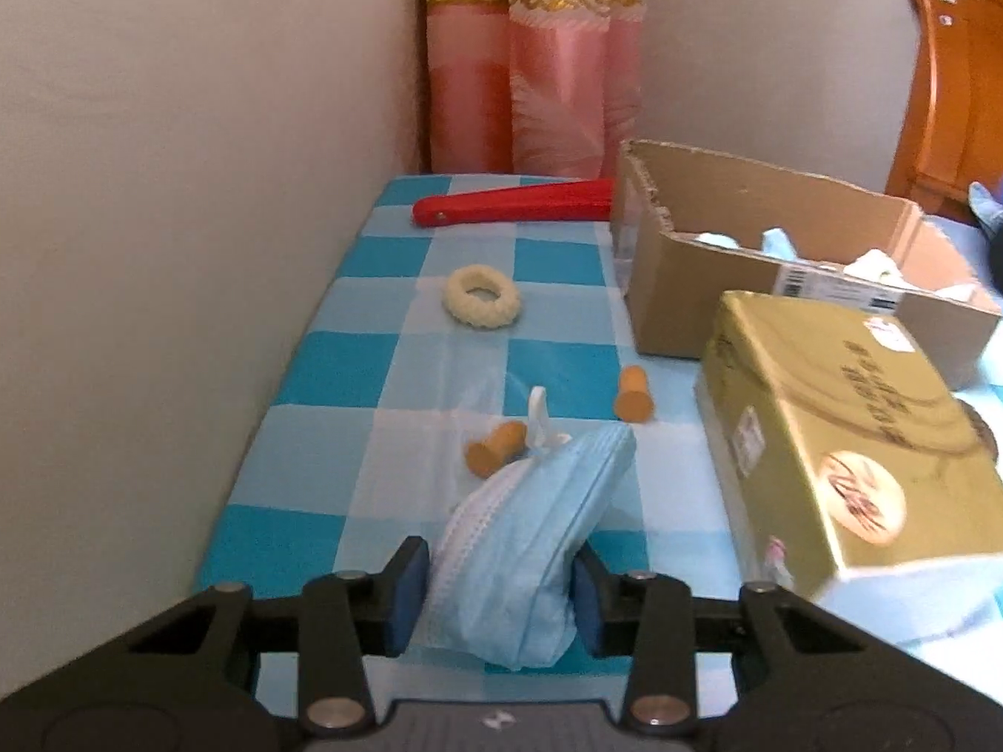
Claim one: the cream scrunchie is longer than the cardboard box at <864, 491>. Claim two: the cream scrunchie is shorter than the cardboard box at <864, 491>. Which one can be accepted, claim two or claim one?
claim two
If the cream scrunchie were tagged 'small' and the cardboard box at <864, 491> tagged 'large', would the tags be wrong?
no
